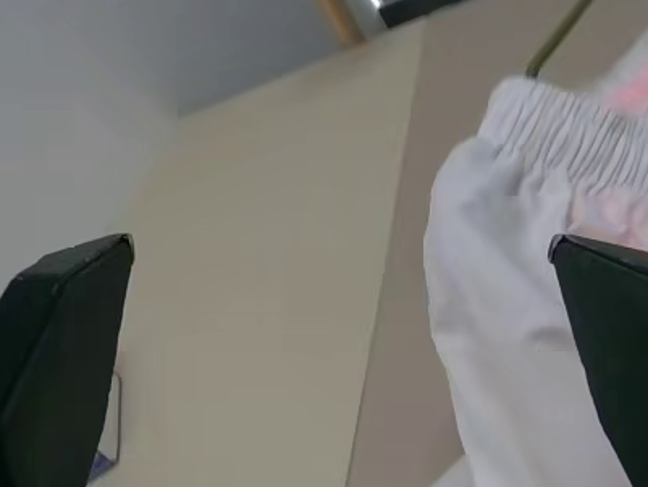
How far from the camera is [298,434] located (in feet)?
1.22

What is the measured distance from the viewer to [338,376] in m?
0.39

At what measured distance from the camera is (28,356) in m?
0.06

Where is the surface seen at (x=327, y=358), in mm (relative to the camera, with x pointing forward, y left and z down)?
(407, -1, 73)

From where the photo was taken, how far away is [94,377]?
0.272 feet

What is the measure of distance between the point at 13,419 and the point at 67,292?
0.058 ft

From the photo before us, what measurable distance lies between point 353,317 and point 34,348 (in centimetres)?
36.4

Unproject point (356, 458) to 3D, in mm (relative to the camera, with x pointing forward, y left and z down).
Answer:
(338, -16, 113)

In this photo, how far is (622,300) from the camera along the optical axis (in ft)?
0.29

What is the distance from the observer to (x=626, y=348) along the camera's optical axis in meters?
0.09

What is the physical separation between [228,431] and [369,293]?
12.8cm

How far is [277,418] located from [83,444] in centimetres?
32.2

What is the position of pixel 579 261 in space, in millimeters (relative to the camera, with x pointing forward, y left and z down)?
(101, -40, 3)

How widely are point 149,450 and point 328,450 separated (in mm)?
147

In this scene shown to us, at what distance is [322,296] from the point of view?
1.490ft

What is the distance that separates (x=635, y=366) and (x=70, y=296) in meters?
0.07

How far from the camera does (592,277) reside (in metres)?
0.10

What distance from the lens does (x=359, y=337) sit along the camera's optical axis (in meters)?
0.41

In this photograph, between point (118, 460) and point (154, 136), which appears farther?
point (154, 136)
